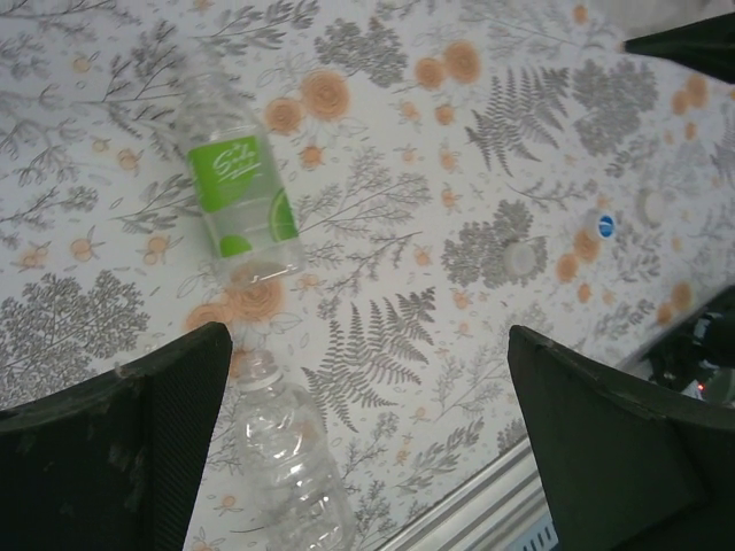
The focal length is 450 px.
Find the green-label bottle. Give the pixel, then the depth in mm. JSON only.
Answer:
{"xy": [236, 195], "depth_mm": 289}

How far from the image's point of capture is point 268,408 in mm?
341

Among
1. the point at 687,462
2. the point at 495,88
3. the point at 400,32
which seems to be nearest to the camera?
the point at 687,462

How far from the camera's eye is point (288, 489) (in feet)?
1.194

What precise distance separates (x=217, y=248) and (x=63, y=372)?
13.5 cm

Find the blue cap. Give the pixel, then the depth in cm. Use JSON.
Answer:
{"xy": [605, 225], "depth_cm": 48.6}

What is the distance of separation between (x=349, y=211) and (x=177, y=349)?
277 mm

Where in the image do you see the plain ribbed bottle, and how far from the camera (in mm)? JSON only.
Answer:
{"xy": [287, 459], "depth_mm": 363}

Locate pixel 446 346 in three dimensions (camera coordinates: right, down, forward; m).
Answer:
(0.078, 0.066, 0.424)

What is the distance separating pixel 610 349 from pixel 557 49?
337mm

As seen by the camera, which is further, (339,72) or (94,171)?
(339,72)

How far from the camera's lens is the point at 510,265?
0.450 m

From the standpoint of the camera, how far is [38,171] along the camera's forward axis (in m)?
0.294

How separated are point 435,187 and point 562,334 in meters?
0.217

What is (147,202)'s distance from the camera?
1.053 feet

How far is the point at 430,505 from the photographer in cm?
42.1

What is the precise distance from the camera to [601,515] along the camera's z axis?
0.086 m

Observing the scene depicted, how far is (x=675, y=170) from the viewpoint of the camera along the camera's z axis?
0.558 m

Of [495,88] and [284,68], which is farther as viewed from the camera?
[495,88]

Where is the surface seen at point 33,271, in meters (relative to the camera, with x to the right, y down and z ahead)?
(-0.218, -0.003, 0.294)
